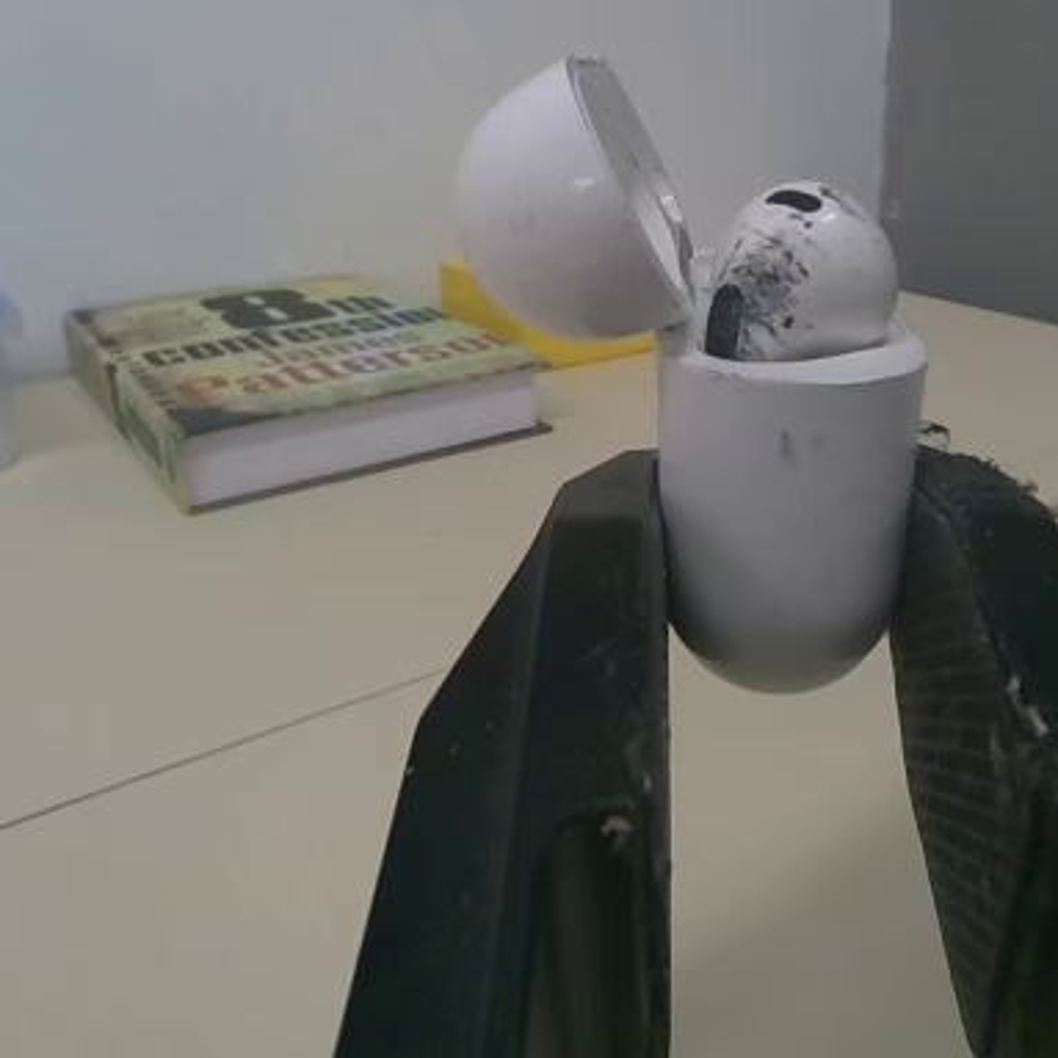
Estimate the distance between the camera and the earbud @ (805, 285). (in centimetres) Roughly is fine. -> About 8 centimetres from the camera.
